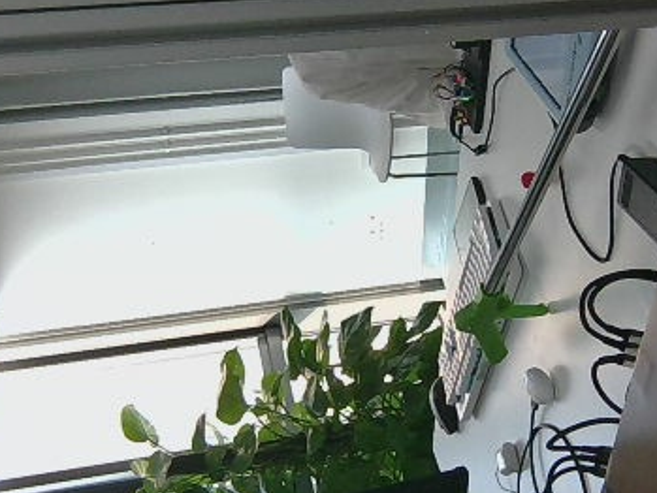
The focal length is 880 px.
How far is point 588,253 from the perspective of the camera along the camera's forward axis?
93.1cm

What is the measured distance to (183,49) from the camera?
1.431 feet

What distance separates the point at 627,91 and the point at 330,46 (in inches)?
17.65

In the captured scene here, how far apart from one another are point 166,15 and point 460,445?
4.108 feet

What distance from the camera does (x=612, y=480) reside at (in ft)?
2.47

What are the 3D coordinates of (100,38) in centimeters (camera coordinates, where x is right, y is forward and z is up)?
(-10.8, 43.0, 9.9)

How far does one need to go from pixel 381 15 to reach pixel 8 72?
0.18 m

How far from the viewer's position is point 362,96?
160.8 cm

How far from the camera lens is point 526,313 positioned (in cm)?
105.2

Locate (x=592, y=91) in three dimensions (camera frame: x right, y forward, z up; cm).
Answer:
(23.5, 76.7, 13.9)

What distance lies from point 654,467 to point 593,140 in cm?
35.2

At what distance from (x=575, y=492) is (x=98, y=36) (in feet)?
2.75

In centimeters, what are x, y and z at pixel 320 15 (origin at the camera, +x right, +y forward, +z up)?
(-0.3, 43.7, 11.4)

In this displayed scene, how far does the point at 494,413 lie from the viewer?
133.4 centimetres

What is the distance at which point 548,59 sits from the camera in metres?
0.91

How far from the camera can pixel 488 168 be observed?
3.974 feet

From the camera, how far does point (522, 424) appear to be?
3.964 ft
